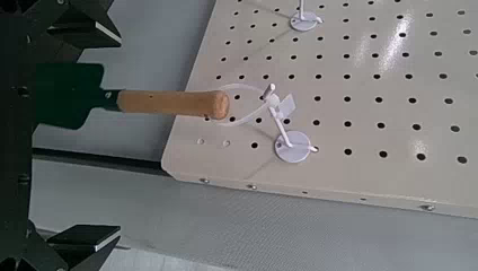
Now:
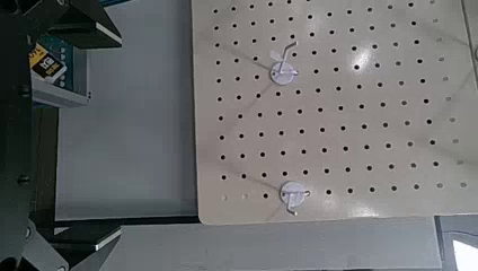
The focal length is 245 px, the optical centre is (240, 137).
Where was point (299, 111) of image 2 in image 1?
[318, 56]
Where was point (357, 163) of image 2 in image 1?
[396, 118]
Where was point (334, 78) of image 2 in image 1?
[368, 26]
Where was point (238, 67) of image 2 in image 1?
[256, 16]
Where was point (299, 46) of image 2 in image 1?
[328, 0]
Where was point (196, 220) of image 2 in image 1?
[158, 166]
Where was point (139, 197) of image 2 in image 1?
[111, 141]
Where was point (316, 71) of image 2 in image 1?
[345, 20]
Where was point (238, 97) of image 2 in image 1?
[248, 41]
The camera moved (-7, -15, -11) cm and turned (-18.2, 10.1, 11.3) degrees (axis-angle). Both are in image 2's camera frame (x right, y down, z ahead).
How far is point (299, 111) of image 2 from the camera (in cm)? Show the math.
Match in image 1: (318, 56)
Lens distortion: small
Corrected for the turn = (318, 56) rotated by (18.2, -10.1, -11.3) degrees = (254, -51)
Disparity in y = -51 - 111 = -162 px
Pixels from centre = -51 - 137 = -188 px
Depth = (focal length * move down - pixels from centre * move ahead) / disparity = (245 * (-15) - (-188) * (-11)) / (-162) = (-3675 - 2068) / (-162) = -5743 / (-162) = 35.5 cm
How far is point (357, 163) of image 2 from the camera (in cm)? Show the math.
Match in image 1: (396, 118)
Lens distortion: small
Corrected for the turn = (396, 118) rotated by (18.2, -10.1, -11.3) degrees = (338, 14)
Disparity in y = 14 - 163 = -149 px
Pixels from centre = 14 - 137 = -123 px
Depth = (focal length * move down - pixels from centre * move ahead) / disparity = (245 * (-15) - (-123) * (-11)) / (-149) = (-3675 - 1353) / (-149) = -5028 / (-149) = 33.7 cm
